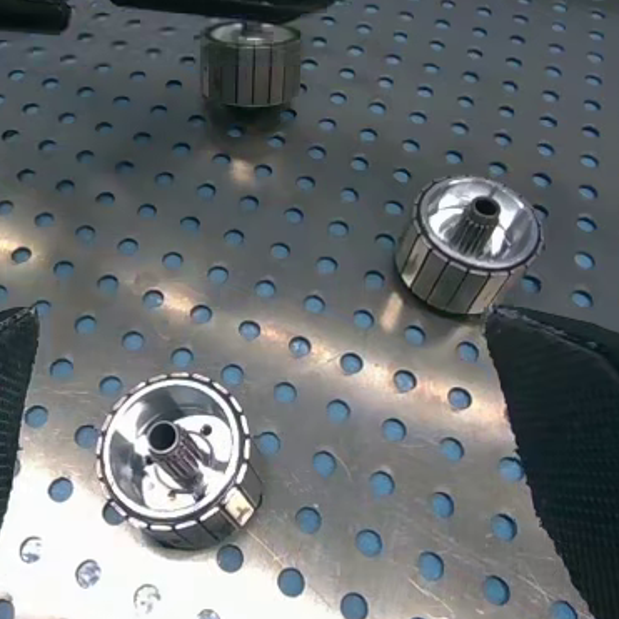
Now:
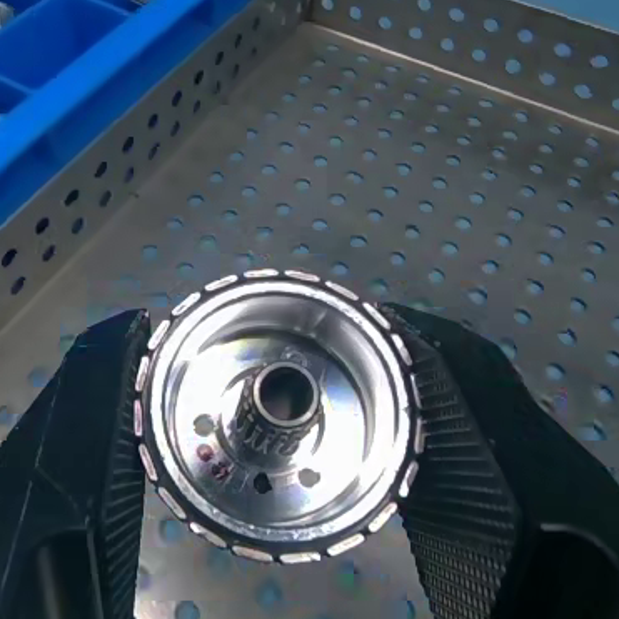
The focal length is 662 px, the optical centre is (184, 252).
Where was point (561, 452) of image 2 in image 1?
on the gripper
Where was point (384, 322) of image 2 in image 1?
moved
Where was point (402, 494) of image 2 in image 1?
on the gripper
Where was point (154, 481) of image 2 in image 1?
on the gripper
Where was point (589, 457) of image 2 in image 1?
on the gripper
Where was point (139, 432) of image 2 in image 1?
on the gripper
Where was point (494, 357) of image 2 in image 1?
on the gripper
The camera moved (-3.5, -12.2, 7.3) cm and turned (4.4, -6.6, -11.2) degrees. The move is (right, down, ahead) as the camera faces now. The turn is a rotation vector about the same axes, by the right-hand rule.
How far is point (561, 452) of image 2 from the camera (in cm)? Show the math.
In image 1: it moves with the camera, so can't triangulate
Depth ~ 6.5 cm
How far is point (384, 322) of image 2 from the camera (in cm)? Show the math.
In image 1: it moved, so can't triangulate
Depth ~ 8.5 cm
